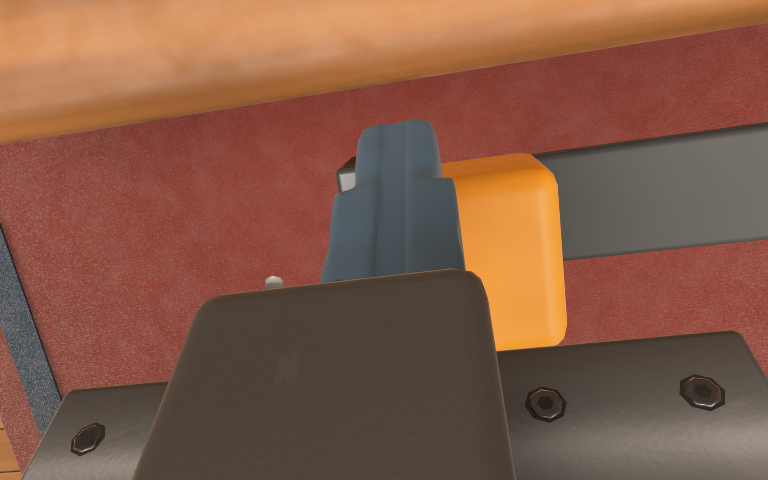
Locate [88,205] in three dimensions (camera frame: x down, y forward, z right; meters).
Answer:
(-0.069, 1.112, -0.595)

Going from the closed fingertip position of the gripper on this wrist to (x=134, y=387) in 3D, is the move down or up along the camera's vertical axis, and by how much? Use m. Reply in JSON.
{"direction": "down", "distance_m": 0.043}

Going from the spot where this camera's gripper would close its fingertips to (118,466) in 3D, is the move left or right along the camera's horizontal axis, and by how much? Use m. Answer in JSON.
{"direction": "left", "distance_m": 0.040}

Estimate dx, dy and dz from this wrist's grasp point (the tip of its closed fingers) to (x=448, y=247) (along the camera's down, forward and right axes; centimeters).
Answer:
(2.3, -5.1, 0.7)

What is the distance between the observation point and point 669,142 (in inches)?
9.14

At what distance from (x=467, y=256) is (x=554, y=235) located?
0.03 meters

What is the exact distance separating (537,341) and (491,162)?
0.06 m

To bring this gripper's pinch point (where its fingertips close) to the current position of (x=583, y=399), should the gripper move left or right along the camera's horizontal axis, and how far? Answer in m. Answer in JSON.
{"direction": "right", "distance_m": 0.018}

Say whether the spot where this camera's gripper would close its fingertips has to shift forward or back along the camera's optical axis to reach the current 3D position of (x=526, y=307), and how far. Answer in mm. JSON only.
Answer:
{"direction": "forward", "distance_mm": 28}

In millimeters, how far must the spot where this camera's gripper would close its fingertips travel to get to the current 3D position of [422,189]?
38

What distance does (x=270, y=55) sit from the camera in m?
0.25

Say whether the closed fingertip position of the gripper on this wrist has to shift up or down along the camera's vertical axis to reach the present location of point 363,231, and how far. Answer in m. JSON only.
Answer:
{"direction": "down", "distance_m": 0.020}

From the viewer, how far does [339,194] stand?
0.13 meters

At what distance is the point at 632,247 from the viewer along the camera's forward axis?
0.806ft

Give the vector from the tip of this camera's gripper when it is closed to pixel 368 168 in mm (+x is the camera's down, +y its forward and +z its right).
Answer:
(4, -25, -9)

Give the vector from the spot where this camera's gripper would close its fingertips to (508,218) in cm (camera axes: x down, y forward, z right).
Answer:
(1.4, 2.0, 3.4)

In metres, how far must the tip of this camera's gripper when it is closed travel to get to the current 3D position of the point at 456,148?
0.87

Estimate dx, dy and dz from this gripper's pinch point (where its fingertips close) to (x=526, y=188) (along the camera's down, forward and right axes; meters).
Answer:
(0.005, 0.017, 0.039)

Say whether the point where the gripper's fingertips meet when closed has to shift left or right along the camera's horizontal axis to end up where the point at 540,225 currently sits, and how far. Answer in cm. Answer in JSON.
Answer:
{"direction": "right", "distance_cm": 4.4}

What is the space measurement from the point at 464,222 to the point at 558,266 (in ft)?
0.11
